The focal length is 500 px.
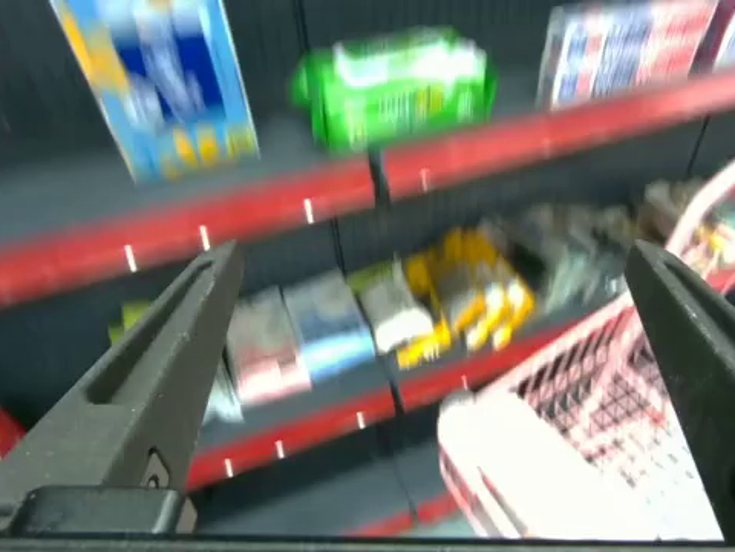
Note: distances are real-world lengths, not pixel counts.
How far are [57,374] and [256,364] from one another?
41.0 cm

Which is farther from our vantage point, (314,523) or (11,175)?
(314,523)

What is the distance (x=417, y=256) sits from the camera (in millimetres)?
975

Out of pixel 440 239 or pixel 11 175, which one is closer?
pixel 11 175

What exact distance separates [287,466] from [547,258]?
70.4 centimetres

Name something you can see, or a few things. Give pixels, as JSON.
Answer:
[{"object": "cart", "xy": [562, 390]}]

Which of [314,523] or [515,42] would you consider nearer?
[515,42]

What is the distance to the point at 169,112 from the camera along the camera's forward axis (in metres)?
0.512

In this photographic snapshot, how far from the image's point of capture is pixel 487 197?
97.8 cm

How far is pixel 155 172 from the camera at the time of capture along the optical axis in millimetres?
546

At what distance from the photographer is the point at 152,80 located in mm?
490

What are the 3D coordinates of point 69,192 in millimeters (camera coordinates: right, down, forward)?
(-327, -92, 563)

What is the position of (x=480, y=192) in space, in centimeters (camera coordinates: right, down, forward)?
(22.0, -16.2, 96.5)

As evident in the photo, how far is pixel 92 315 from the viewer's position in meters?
0.901

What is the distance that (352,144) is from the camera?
0.538m

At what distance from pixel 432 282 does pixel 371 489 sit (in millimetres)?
470

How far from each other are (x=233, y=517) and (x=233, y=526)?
0.066 feet

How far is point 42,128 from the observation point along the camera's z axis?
697 mm
